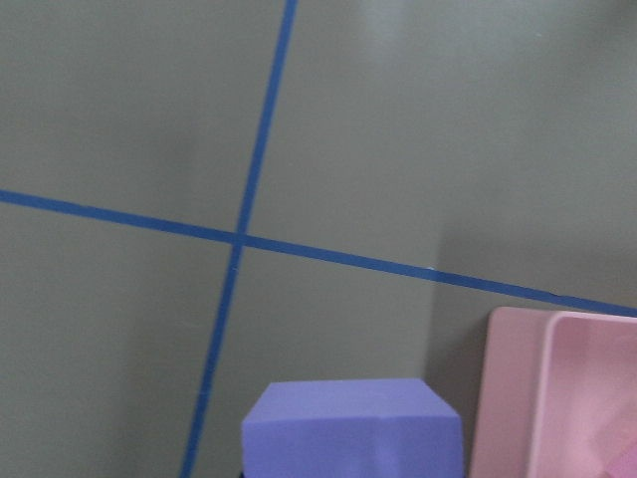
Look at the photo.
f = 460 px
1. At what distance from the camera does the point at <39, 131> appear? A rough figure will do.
I'd say 0.39 metres.
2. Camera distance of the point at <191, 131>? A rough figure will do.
0.40 metres from the camera.
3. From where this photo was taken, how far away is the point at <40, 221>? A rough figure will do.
Around 0.39 metres.
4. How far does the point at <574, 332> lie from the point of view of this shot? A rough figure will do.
The point at <574, 332> sits about 0.44 metres away.
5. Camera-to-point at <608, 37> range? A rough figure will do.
Its depth is about 0.45 metres.
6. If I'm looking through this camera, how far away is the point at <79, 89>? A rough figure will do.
The camera is 0.39 metres from the point at <79, 89>.
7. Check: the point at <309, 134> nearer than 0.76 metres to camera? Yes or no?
Yes
